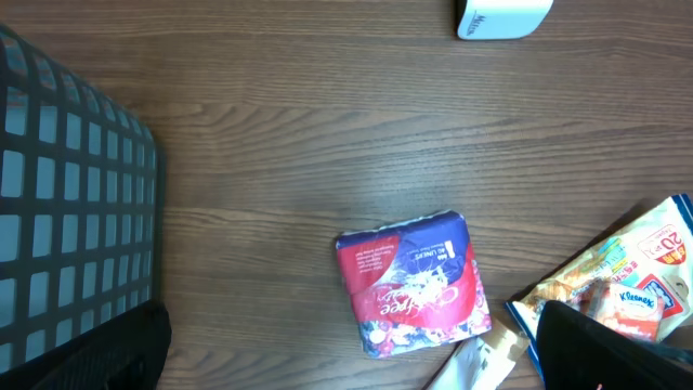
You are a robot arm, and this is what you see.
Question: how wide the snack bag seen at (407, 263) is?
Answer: 0.130 metres

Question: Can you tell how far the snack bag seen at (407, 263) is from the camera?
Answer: 0.346 metres

